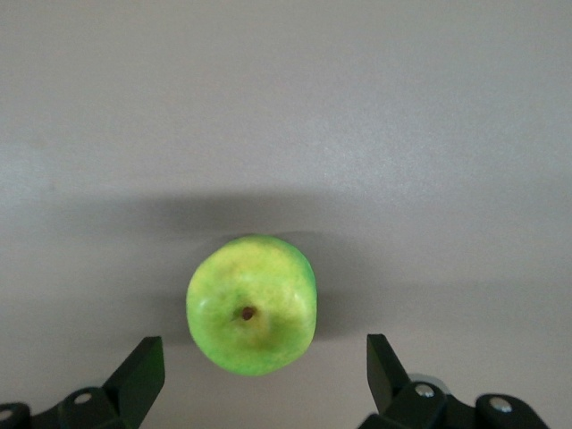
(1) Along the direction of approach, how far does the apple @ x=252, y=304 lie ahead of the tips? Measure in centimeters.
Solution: Approx. 2.9 centimeters.
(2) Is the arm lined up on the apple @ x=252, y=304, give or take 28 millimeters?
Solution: Yep.
